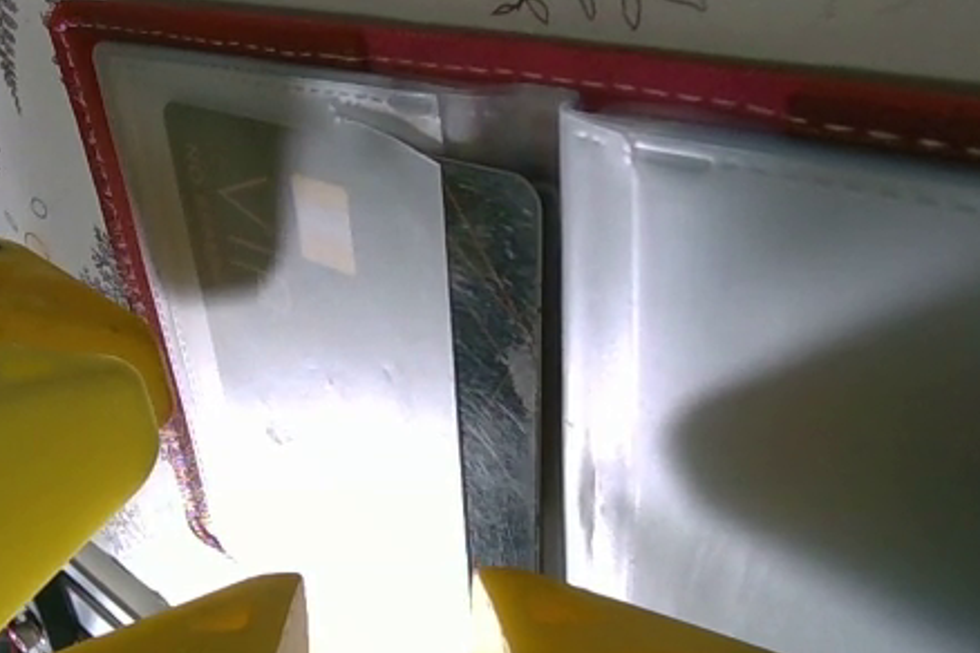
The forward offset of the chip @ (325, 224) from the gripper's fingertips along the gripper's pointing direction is 3cm.
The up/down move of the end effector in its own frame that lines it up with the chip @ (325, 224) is 3cm up.
